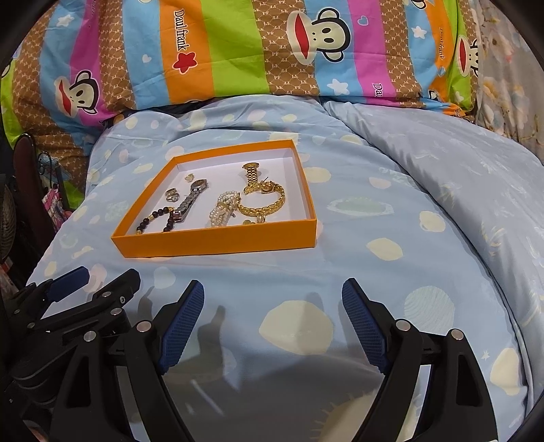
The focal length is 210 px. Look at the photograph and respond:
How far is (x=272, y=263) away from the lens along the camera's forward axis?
0.565 ft

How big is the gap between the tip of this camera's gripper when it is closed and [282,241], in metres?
0.054

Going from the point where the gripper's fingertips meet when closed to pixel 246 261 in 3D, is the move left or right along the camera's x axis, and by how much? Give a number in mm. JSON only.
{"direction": "left", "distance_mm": 24}

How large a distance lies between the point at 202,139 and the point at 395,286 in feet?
1.479

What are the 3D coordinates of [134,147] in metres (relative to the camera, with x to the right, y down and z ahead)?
(-0.415, -0.243, 0.495)

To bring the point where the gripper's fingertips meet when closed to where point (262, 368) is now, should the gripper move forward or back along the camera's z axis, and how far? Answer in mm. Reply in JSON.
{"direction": "back", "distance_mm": 19}

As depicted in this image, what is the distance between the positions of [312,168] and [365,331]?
9.95 inches

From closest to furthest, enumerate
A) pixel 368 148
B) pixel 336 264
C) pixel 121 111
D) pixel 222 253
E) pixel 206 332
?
pixel 206 332, pixel 336 264, pixel 222 253, pixel 368 148, pixel 121 111

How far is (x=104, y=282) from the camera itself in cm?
16.8

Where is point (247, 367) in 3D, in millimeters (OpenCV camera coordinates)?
(-16, 87, 111)

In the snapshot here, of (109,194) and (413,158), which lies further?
(109,194)

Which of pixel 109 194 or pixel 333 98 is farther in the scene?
pixel 333 98

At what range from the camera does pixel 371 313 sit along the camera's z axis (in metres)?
0.078

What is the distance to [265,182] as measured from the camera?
0.262 m

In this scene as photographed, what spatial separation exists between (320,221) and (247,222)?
73 millimetres

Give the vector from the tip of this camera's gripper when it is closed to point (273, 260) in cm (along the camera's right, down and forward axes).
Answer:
(-0.1, -1.0, 4.5)

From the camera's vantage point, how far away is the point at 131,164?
1.406 feet

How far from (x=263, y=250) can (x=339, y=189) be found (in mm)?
128

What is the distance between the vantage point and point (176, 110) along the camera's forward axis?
0.525 metres

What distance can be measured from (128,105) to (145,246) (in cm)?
59.0

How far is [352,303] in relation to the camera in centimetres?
9.6

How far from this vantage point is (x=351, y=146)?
1.069 ft

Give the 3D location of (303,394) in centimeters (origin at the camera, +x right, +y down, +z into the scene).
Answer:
(1.8, 9.7, 9.5)

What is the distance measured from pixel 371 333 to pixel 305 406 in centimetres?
6.6

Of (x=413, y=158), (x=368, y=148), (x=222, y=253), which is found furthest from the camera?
(x=368, y=148)

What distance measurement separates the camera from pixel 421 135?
309 mm

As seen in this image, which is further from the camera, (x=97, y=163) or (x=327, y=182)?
(x=97, y=163)
